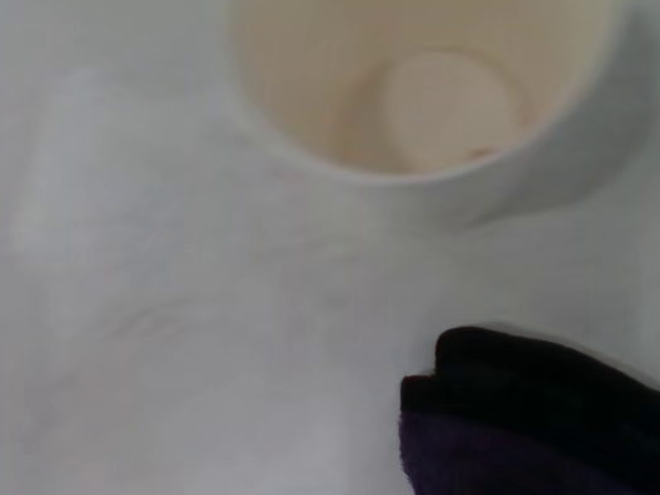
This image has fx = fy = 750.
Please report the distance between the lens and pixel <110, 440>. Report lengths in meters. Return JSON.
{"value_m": 0.242}
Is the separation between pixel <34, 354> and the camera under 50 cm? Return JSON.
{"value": true}
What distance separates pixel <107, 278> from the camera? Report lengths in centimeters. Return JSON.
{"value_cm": 25.8}
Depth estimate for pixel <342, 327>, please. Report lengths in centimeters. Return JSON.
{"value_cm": 23.5}
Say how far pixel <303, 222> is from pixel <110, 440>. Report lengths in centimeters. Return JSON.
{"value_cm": 9.2}
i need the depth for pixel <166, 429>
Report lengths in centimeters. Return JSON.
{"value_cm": 24.1}
